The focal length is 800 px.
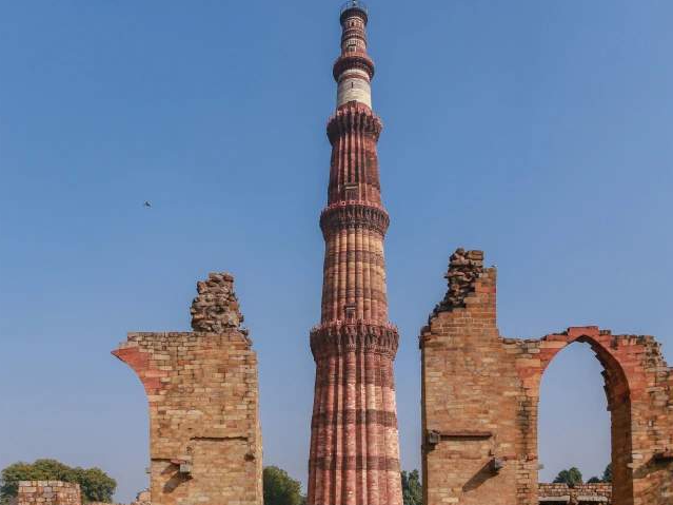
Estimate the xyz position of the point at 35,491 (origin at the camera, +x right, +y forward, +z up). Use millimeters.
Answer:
(-6268, 16685, -4978)

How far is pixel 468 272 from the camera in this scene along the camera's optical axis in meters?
12.6

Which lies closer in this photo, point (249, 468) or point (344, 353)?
point (249, 468)

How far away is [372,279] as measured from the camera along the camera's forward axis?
30.2 metres

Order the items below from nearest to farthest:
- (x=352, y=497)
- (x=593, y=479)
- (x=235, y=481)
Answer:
(x=235, y=481), (x=352, y=497), (x=593, y=479)

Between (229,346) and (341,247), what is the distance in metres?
18.4

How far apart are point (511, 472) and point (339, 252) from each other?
1921cm

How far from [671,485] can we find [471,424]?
3232mm

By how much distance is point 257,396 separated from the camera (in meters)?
12.1

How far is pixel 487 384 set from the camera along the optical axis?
12.0m

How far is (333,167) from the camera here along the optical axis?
106 feet

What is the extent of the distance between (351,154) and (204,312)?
19.9m

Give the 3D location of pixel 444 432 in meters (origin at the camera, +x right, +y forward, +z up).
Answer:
(1.61, 11.76, -2.67)

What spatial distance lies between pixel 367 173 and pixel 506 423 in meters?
20.7

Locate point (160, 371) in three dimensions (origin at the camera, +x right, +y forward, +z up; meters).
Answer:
(-2.67, 12.14, -1.81)

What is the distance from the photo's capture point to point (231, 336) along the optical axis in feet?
40.4

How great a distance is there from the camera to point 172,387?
476 inches

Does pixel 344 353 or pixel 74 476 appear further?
pixel 74 476

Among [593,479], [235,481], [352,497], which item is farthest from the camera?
[593,479]

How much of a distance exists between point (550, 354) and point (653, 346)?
176cm

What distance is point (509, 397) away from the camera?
39.3ft

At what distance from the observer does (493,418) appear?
1184 centimetres
